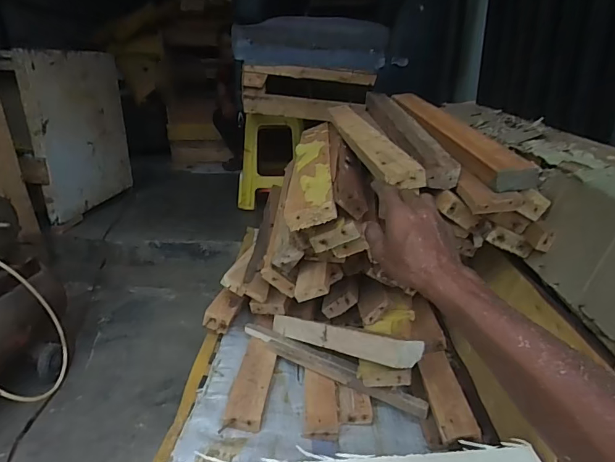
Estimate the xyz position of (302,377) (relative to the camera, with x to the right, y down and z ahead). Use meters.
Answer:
(-0.009, 0.284, 0.800)

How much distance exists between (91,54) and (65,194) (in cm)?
59.3

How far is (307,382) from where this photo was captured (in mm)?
764

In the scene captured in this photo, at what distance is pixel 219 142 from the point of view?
2726 millimetres

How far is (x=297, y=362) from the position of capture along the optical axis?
789 mm

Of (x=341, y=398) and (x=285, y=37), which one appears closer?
(x=341, y=398)

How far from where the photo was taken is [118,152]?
1974mm

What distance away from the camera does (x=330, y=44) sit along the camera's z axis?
144.1 centimetres

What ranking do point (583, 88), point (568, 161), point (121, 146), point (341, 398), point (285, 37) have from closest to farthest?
point (568, 161) → point (341, 398) → point (583, 88) → point (285, 37) → point (121, 146)

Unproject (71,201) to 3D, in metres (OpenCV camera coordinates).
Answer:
(-0.980, -0.124, 1.708)

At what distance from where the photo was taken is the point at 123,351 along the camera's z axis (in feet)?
3.954

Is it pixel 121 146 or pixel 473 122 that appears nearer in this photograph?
pixel 473 122

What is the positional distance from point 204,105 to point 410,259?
2.532 meters

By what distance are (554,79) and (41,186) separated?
1.716m

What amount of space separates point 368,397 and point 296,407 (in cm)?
12.9

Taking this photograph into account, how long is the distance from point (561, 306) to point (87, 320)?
132.2cm

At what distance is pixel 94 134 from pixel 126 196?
380 millimetres

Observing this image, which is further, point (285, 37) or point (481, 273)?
point (285, 37)

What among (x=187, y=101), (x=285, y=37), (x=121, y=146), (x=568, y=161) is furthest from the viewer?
(x=187, y=101)

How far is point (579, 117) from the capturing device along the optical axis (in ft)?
2.673

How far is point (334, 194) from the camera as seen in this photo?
63.6 cm

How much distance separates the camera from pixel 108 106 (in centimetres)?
185.4

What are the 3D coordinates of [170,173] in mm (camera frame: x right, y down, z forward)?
(-817, -340, 2450)
